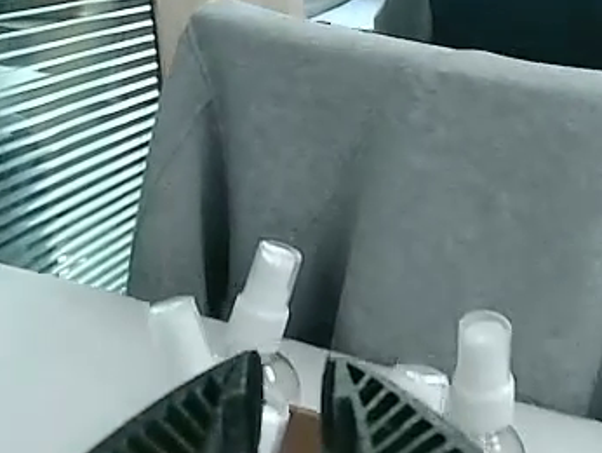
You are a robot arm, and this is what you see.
### how far apart pixel <519, 340> and pixel <211, 82>
Measure in inches. Reply in plain English.
10.7 in or so.

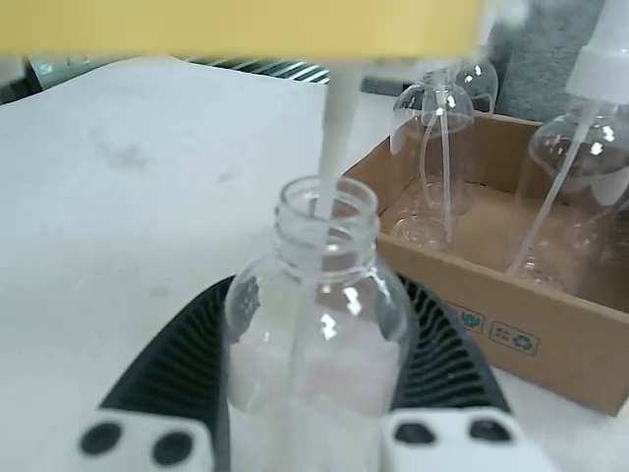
### how far apart pixel <67, 269> and pixel <111, 122>
Measure in inches. Reply in plain English.
13.1 in or so.

